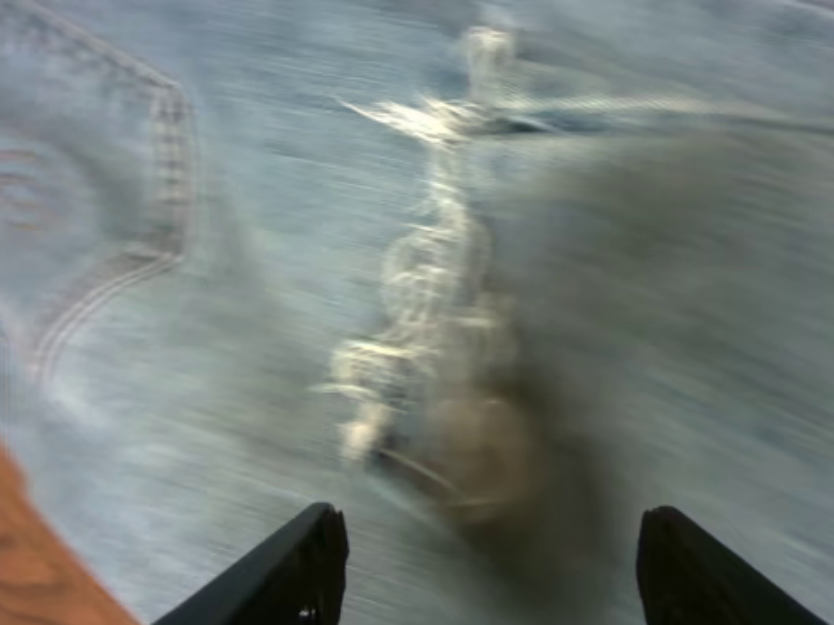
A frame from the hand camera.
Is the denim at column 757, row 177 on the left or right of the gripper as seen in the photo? right
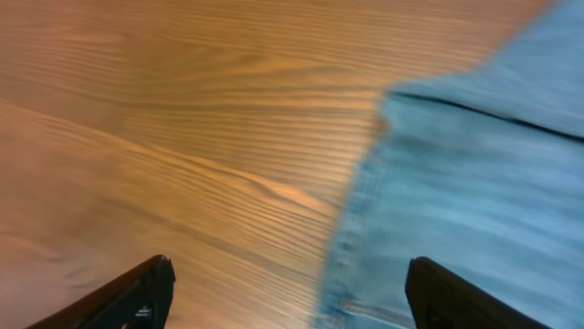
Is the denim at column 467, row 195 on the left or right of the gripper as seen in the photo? right
